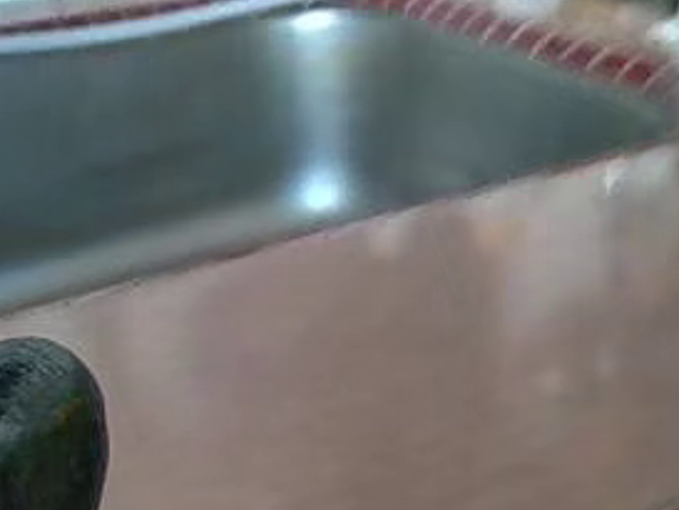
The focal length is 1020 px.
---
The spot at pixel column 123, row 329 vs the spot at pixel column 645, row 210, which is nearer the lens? spot at pixel column 123, row 329
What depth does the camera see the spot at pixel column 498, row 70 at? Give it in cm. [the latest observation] 53.4
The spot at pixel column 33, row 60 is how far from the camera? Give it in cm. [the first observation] 55.9
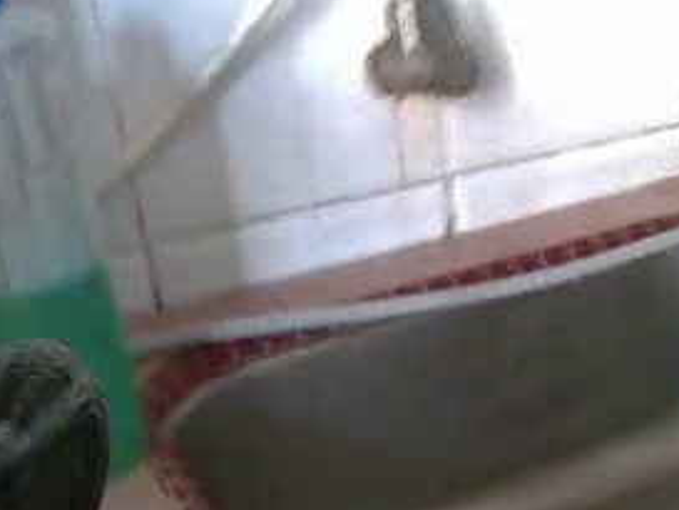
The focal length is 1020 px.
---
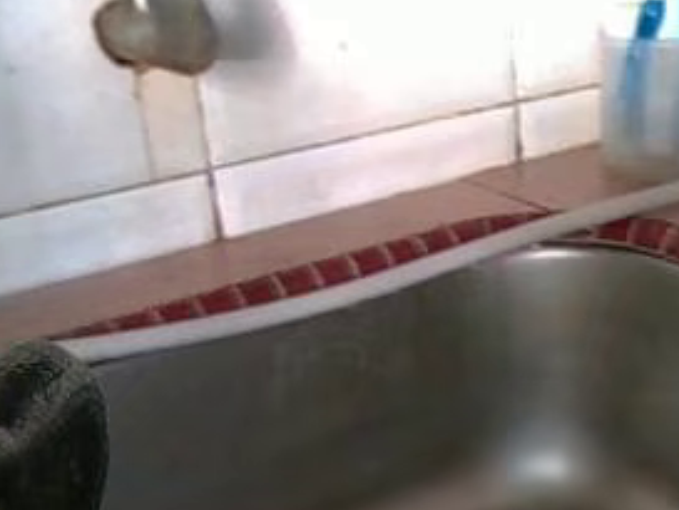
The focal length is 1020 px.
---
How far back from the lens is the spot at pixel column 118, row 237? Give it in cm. 49.3
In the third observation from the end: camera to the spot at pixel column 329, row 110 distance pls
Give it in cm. 63.4
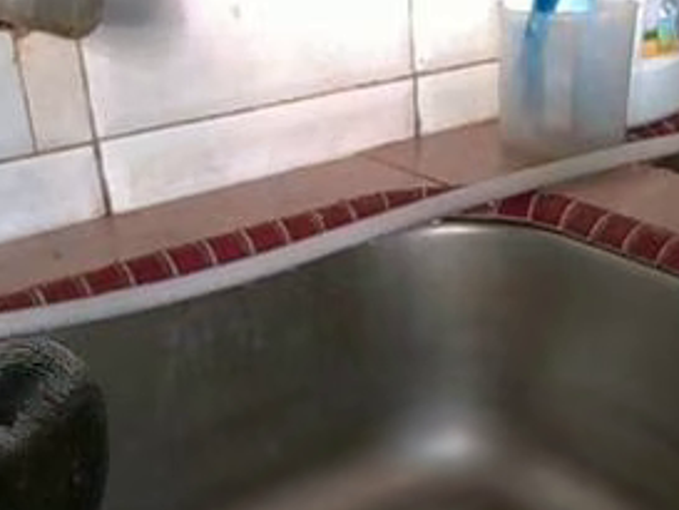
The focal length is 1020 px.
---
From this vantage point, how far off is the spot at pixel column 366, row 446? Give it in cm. 50.6
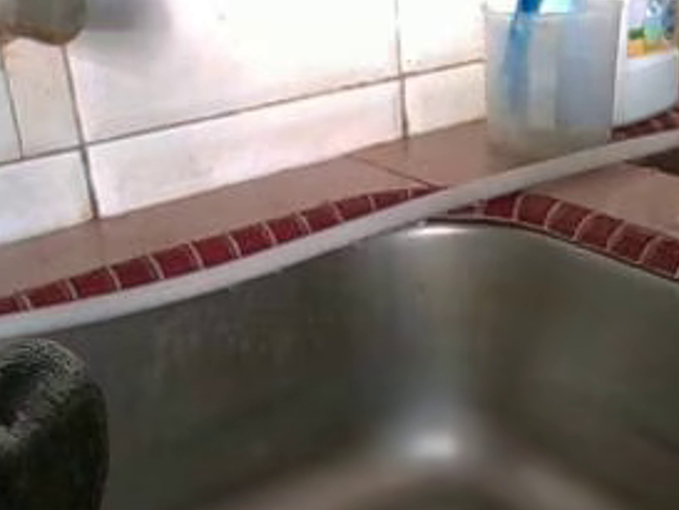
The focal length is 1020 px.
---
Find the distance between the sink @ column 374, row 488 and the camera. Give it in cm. 50.7
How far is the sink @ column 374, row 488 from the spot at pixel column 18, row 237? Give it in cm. 21.5
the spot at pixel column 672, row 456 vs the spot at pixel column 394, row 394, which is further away spot at pixel column 394, row 394
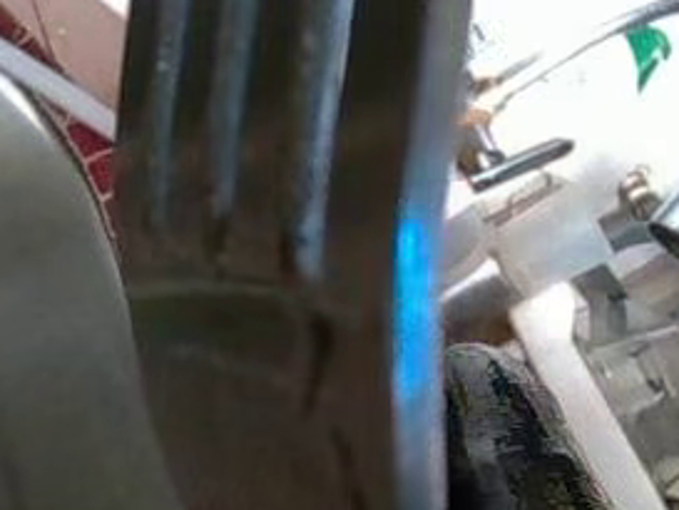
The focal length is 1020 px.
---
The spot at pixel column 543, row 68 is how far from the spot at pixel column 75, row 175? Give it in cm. 36.6
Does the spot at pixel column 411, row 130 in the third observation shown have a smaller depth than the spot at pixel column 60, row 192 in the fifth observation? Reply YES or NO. NO.
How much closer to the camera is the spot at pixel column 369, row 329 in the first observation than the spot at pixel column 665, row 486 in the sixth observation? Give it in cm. 55.5
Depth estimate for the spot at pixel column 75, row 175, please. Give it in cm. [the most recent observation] 40.8
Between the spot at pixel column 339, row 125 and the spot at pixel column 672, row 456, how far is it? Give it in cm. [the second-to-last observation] 25.5
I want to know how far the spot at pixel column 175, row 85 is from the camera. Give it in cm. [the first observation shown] 60.1
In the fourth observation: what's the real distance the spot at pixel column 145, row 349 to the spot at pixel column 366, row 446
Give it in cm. 13.8
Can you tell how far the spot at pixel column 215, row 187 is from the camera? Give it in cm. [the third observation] 51.3
